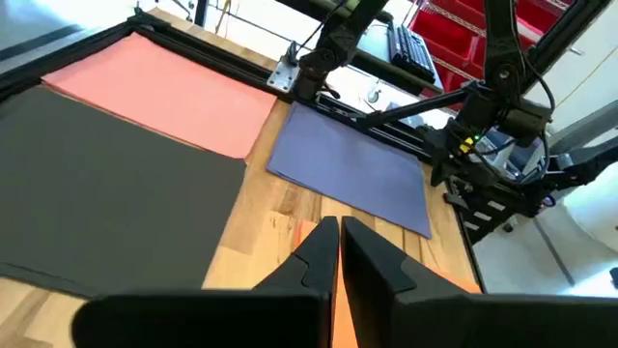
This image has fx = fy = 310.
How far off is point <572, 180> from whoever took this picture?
roughly 68.6 cm
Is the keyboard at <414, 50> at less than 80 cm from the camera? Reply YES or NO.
NO
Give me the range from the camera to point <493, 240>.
roughly 215.1 cm
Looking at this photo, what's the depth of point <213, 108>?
roughly 55.6 cm
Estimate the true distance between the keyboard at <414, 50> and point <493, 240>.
roughly 164.0 cm
